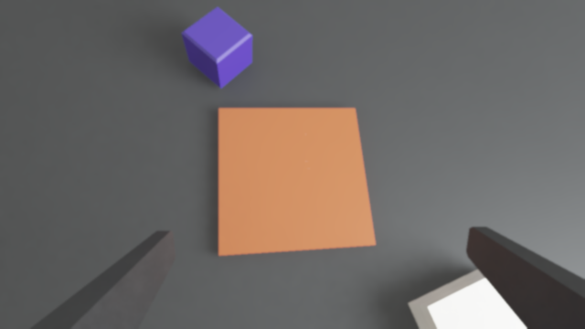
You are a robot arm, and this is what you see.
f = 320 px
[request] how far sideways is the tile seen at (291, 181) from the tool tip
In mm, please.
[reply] 11 left
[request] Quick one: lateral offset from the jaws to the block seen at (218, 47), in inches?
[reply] 2 left
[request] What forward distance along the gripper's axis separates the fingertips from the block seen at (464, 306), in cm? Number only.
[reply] 4
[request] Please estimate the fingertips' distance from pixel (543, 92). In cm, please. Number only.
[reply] 25
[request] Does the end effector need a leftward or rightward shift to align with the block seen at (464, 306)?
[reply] right
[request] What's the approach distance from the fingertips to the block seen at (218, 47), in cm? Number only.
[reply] 10
